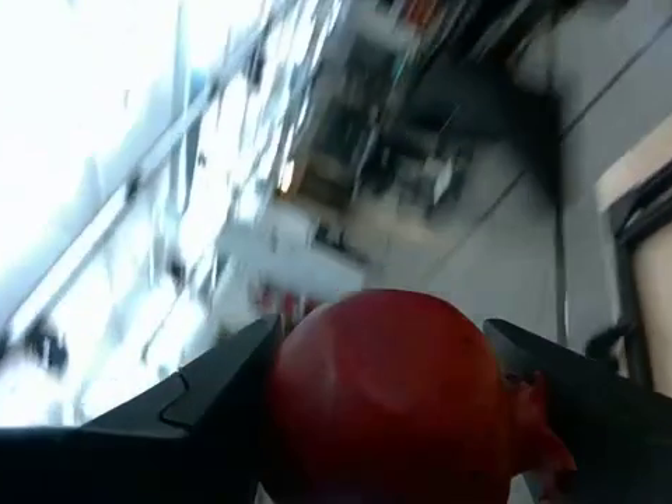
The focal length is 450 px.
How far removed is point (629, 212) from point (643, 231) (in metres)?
0.040

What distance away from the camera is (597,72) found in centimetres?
266.9

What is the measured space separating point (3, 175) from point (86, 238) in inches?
36.31

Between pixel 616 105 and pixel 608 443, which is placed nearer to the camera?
pixel 608 443

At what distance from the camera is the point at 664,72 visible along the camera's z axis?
6.837 feet

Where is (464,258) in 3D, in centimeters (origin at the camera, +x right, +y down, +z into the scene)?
(99.5, 5.0, 350.6)

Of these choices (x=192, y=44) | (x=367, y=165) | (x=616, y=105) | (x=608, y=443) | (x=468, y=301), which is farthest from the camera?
(x=367, y=165)

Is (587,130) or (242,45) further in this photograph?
(242,45)

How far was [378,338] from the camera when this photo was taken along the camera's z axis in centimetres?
7.9

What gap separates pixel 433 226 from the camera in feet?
15.131

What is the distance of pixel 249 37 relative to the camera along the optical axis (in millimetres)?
4231

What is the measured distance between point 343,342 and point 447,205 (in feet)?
14.816

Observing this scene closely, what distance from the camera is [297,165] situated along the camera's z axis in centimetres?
489.5

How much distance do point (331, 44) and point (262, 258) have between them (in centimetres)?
239.7

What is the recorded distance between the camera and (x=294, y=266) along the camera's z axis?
5.319 meters

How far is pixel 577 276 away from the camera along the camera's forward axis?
208.9 centimetres

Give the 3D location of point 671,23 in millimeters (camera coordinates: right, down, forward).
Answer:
(1635, -1116, 2171)

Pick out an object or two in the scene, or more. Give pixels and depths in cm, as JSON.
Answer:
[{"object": "red fruit", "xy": [384, 392], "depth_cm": 7.2}]
